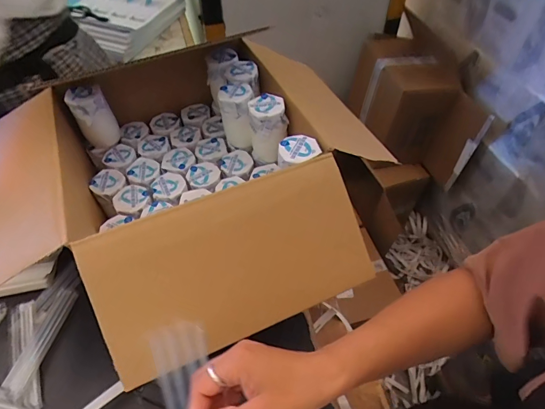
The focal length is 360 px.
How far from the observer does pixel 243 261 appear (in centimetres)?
41.8

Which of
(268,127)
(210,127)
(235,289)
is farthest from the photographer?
(210,127)

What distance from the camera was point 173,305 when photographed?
1.301ft

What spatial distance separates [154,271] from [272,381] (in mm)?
176

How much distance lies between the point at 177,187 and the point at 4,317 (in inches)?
12.47

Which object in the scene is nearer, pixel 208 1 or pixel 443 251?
pixel 208 1

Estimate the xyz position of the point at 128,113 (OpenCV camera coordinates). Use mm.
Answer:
(-259, -163, 653)

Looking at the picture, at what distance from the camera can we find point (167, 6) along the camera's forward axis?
41.31 inches

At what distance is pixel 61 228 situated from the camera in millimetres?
393

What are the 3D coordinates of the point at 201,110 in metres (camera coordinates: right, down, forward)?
(-0.129, -0.172, 0.665)

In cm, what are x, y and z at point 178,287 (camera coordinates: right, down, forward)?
(-10.3, 9.1, 39.8)

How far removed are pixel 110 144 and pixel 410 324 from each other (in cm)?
53.2

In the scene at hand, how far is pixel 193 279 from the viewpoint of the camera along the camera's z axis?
0.403m

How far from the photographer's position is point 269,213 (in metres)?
0.426

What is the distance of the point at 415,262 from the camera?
1.467 metres

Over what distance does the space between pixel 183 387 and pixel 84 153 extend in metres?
0.416

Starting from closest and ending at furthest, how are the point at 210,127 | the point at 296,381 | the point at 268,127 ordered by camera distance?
1. the point at 296,381
2. the point at 268,127
3. the point at 210,127

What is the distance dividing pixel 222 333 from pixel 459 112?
101.2 centimetres

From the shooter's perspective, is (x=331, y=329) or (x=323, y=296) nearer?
(x=323, y=296)

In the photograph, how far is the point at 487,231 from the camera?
1085mm

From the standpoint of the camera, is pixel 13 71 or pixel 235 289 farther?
pixel 13 71

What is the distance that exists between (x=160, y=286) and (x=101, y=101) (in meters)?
0.330

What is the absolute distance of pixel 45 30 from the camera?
0.681 m
